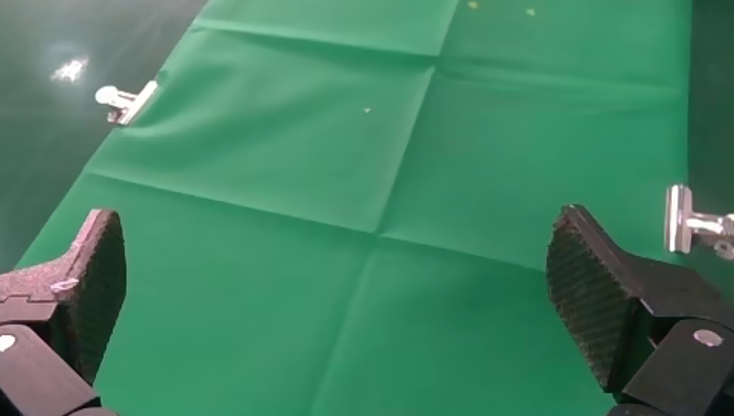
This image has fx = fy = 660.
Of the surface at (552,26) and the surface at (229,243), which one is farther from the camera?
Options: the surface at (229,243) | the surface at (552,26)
the surface at (552,26)

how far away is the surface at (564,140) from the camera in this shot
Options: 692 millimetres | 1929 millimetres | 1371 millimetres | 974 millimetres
692 millimetres

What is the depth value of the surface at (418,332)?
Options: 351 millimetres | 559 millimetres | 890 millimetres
559 millimetres

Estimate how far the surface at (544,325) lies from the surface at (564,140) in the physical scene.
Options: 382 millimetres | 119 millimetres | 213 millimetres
213 millimetres

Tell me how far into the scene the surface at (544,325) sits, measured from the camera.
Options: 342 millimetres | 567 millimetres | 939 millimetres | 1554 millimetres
567 millimetres

